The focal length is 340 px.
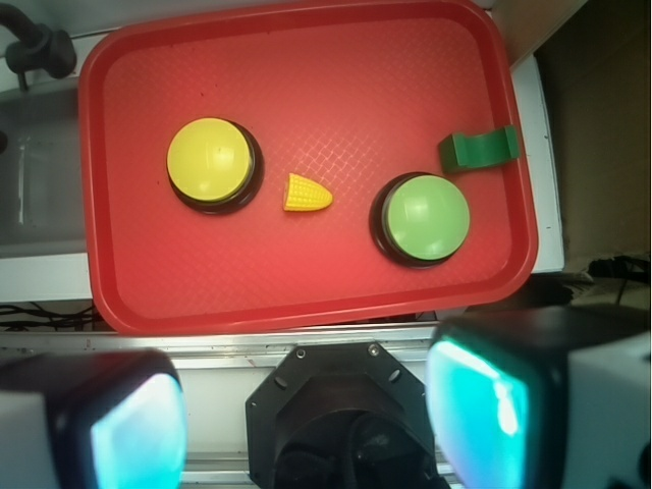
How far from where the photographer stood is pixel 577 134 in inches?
11.35

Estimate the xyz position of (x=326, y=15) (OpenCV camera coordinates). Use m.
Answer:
(0.016, -0.220, 0.305)

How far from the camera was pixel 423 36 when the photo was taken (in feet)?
1.026

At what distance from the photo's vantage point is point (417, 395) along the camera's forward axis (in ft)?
0.851

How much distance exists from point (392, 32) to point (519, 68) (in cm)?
13.2

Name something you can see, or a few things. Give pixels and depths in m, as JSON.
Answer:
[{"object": "metal rail", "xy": [307, 341], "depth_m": 0.282}, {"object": "red tray", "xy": [336, 83], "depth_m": 0.308}, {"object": "yellow button", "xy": [211, 164], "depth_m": 0.271}, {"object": "pale green dome button", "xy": [423, 216], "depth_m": 0.273}, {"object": "dark green block", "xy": [478, 150], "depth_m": 0.289}]

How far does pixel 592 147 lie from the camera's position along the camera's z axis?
273mm

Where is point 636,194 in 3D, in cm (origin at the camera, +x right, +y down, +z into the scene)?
(25.3, -4.3, 23.5)

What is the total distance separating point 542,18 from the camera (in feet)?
0.816

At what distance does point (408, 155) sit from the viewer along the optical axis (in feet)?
1.000

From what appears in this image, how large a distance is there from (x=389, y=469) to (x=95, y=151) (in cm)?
34.4

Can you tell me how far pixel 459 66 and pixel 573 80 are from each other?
0.341 feet

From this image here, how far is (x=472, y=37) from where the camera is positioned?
31.4cm

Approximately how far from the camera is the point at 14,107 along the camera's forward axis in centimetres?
30.8

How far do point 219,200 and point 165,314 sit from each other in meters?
0.114
